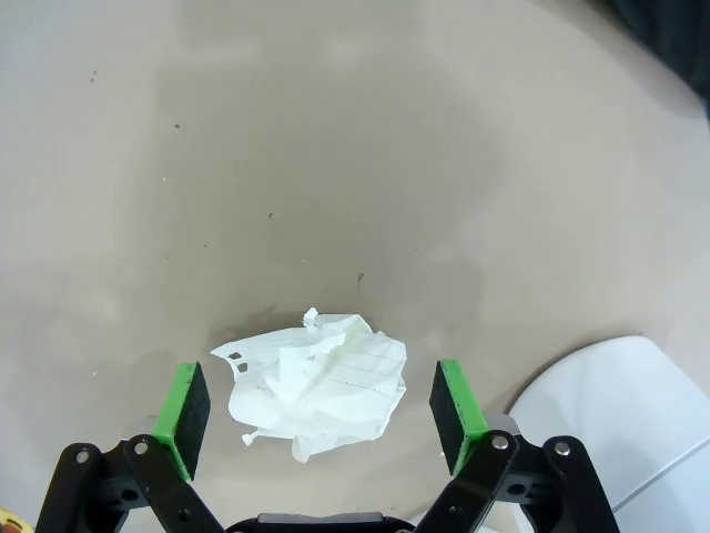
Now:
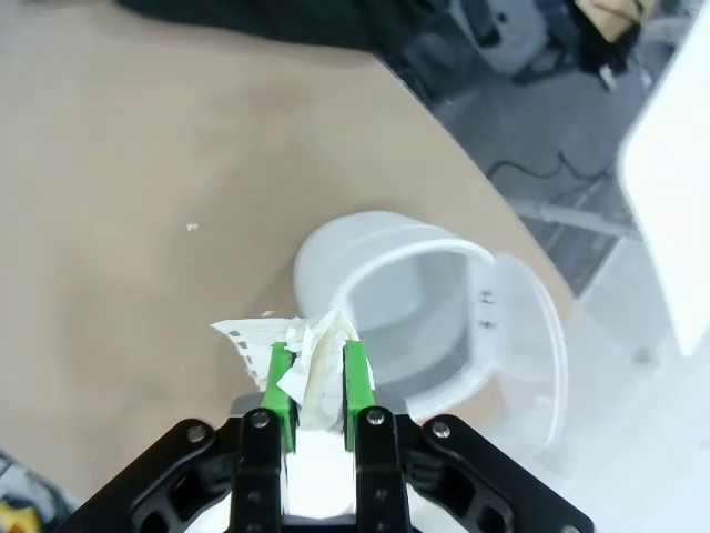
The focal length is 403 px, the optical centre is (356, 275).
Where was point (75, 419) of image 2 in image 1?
hidden
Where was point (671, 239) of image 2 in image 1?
out of view
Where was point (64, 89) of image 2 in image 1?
out of view
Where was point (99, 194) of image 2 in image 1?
[188, 244]
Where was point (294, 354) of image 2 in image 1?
moved
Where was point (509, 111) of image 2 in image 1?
hidden
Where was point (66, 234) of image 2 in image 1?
[104, 307]
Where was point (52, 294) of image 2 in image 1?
[78, 393]
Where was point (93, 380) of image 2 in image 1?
hidden
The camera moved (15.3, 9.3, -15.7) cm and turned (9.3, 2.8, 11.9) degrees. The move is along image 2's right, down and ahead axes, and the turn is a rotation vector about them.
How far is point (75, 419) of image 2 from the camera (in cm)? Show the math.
In image 1: hidden, so can't triangulate
Depth by eye: about 33.4 cm
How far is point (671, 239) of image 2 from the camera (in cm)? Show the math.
In image 1: out of view, so can't triangulate
Depth by eye: about 53.2 cm
